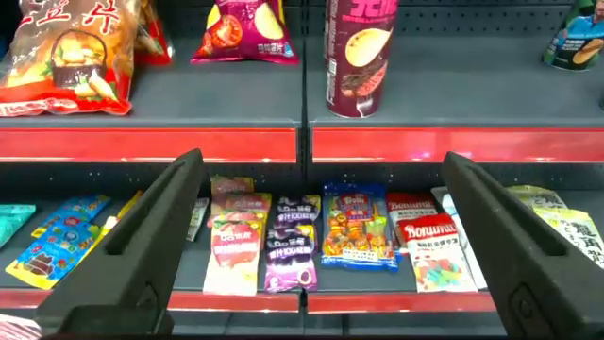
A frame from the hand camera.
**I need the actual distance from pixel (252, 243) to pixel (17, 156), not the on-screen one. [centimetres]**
41.9cm

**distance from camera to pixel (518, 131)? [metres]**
0.338m

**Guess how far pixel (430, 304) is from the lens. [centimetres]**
63.6cm

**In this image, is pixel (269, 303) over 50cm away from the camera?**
yep

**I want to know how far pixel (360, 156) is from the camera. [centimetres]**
35.0cm

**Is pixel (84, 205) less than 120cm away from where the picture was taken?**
yep

